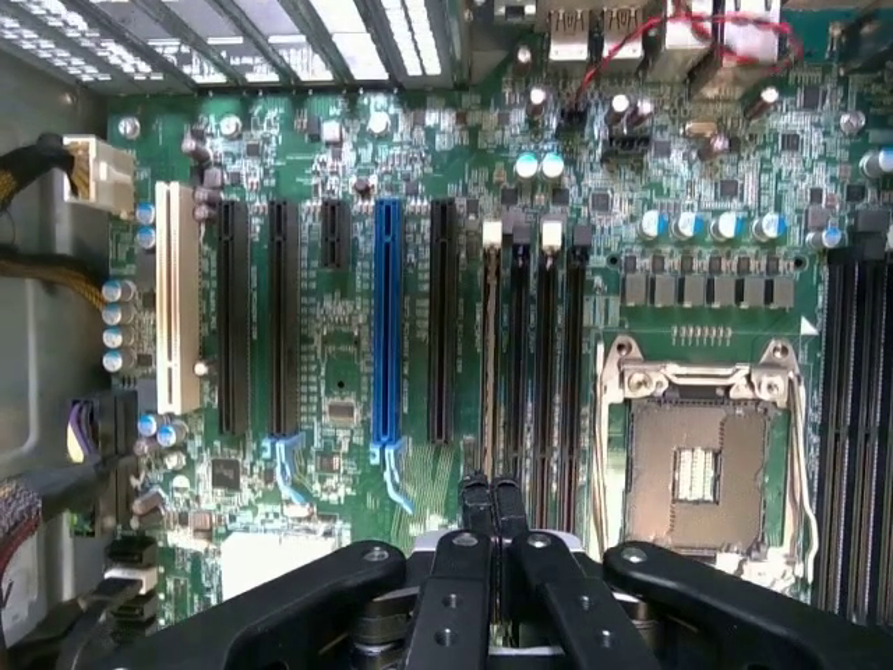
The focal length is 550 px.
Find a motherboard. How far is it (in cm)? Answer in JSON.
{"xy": [380, 296], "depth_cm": 20.2}
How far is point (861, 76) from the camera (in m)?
0.194
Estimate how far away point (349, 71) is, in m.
0.196
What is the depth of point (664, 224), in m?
0.200
